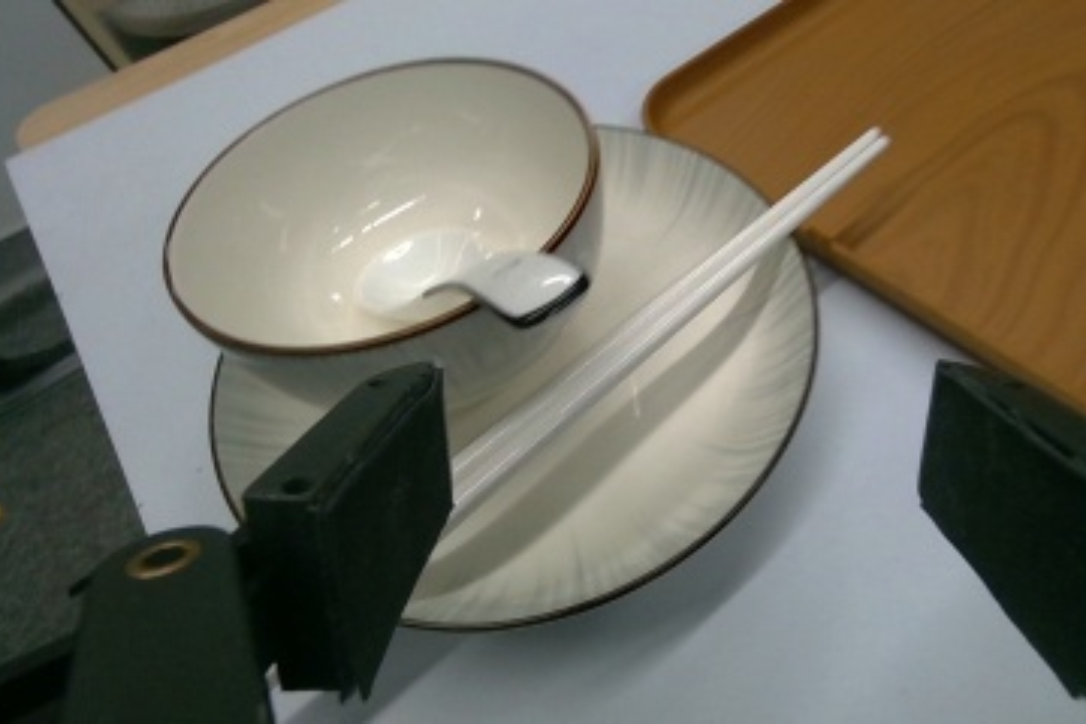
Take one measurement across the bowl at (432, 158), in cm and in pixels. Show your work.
Physical size ~ 11.2 cm
Edges: (170, 230), (598, 230)
Apparent size = 598 - 170 = 428 px
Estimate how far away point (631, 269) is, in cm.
23.1
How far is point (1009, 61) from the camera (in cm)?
27.8
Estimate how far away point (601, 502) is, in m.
0.18
